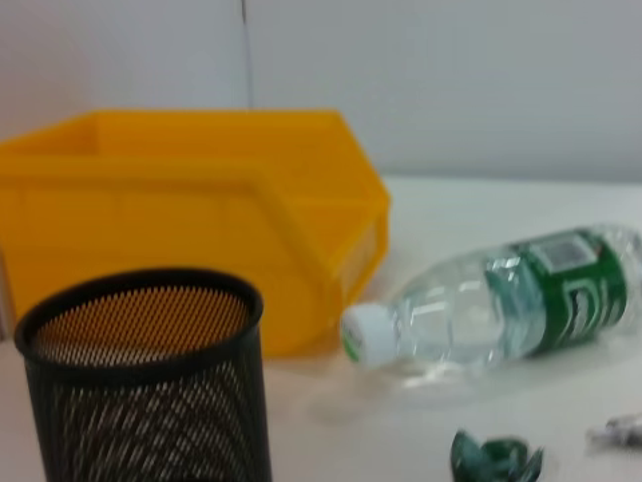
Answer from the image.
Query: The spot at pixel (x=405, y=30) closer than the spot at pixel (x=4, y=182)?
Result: Nope.
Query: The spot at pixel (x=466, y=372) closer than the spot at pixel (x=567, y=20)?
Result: Yep.
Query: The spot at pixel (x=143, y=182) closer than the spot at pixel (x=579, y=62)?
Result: Yep.
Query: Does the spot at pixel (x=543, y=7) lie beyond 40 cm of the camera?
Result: Yep.
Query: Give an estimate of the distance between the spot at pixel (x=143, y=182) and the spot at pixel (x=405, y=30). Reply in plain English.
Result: distance from the spot at pixel (x=143, y=182) to the spot at pixel (x=405, y=30) is roughly 42.1 cm
